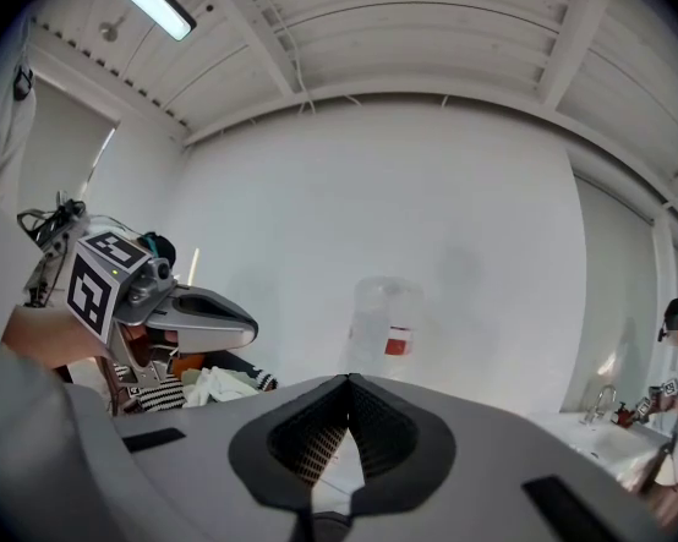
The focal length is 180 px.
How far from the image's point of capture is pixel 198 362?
1.044m

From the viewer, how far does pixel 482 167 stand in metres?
0.829

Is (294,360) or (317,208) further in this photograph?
(317,208)

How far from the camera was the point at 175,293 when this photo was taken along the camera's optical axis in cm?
16.3

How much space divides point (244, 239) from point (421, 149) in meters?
1.349

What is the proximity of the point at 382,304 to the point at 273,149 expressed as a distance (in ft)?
5.295

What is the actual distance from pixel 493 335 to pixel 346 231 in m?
0.914

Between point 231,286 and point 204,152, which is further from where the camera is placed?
point 204,152

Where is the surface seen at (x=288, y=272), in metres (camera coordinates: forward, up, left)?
(1.092, -0.006, 0.305)

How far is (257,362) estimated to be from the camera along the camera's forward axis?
3.409ft

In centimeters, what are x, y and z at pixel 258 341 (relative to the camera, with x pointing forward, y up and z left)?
(106.5, -43.9, 50.7)

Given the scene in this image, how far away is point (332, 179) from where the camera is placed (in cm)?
113.8

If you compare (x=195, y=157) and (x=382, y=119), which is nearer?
(x=382, y=119)

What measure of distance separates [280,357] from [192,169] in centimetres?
272.5

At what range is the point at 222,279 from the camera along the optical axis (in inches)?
51.02

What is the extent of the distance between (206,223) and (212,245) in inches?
12.41

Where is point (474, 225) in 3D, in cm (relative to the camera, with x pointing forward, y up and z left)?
(79.6, 23.9, -67.9)

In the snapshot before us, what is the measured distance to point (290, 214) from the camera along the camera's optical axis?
3.893ft

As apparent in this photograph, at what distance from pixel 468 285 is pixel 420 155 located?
806mm

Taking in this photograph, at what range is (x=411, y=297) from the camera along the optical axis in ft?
2.049

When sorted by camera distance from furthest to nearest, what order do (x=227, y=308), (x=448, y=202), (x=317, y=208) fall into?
(x=317, y=208)
(x=448, y=202)
(x=227, y=308)

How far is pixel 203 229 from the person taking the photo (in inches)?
60.53

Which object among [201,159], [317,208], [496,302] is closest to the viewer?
[496,302]
